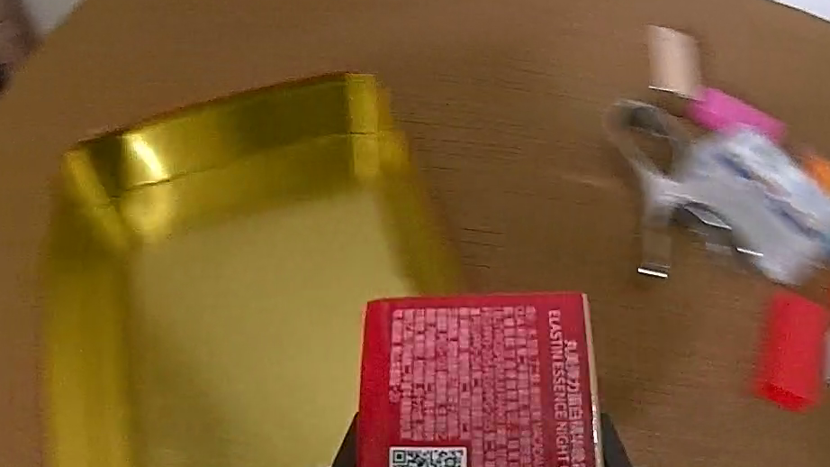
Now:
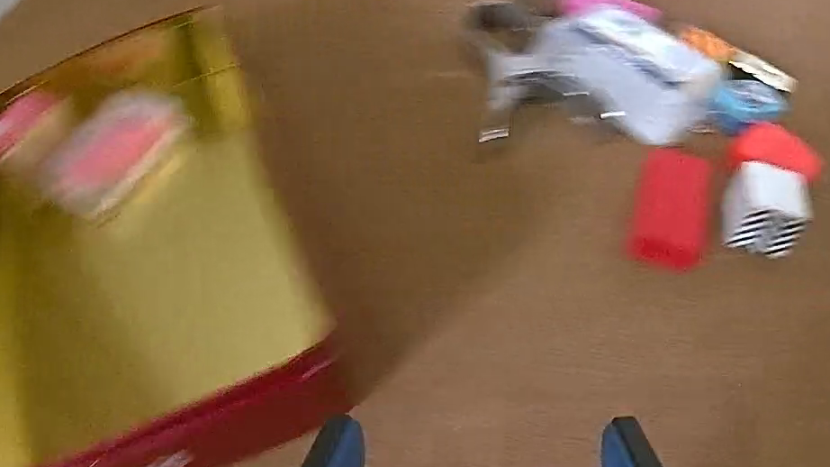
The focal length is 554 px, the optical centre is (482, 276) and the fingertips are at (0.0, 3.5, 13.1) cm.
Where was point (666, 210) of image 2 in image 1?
[787, 351]
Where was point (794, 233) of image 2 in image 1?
out of view
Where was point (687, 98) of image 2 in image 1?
[814, 243]
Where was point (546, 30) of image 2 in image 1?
[693, 151]
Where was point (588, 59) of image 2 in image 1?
[732, 192]
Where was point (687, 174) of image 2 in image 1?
[806, 316]
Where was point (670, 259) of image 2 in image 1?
[786, 400]
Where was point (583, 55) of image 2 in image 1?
[728, 188]
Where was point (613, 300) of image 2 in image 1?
[738, 441]
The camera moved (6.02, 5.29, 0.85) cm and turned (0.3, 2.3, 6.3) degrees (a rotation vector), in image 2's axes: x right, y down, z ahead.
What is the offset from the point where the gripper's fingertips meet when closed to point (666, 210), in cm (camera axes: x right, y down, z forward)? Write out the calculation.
Match in image 1: (787, 351)
Lens distortion: too large to triangulate
Depth by eye ≈ 22.6 cm
Right of the camera ≈ 7.8 cm
Down from the camera ≈ -2.8 cm
Offset = (right, down, depth) − fingertips = (7.8, -2.8, 22.6) − (0.0, 3.5, 13.1) = (7.8, -6.3, 9.5) cm
Would closing now pinch that exact spot? no
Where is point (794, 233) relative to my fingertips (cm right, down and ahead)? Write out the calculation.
Match in image 1: out of view, so can't triangulate
Depth by eye ≈ 21.5 cm
Right of the camera ≈ 13.7 cm
Down from the camera ≈ -1.8 cm
Offset = (right, down, depth) − fingertips = (13.7, -1.8, 21.5) − (0.0, 3.5, 13.1) = (13.7, -5.3, 8.4) cm
Would closing now pinch that exact spot? no
